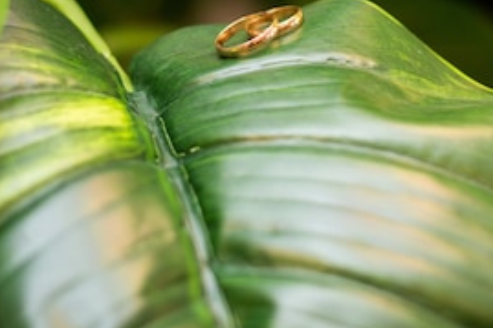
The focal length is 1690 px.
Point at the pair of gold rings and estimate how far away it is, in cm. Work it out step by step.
Location: (257, 30)
Endpoints: (215, 48), (301, 11)
Span in the image = sqrt((301 - 215)**2 + (48 - 11)**2) = 94 px
Real span ~ 2.8 cm
Distance from the camera = focal length * real span / span in the image = 1690 * 2.8 / 94 = 50.3 cm
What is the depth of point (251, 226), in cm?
44.7
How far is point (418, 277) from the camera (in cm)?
43.9
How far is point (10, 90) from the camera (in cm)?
47.1
